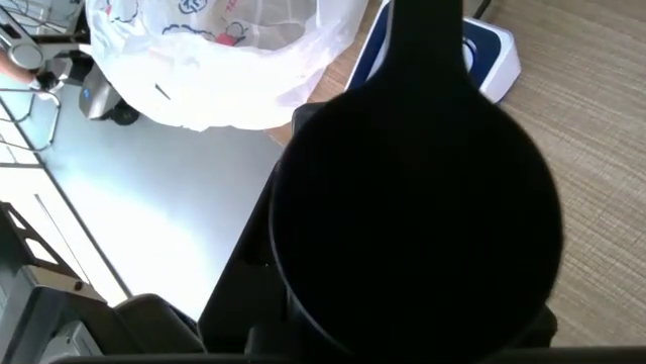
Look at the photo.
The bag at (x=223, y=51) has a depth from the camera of 25 centimetres.
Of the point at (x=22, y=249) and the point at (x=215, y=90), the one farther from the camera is the point at (x=22, y=249).
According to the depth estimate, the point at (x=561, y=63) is 22 centimetres from the camera.
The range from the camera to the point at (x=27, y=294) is 44 centimetres.
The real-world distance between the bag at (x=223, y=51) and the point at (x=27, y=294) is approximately 45 centimetres.
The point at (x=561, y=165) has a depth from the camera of 23 centimetres.
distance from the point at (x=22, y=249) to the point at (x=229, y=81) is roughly 48 centimetres
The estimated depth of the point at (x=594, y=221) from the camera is 22 centimetres.
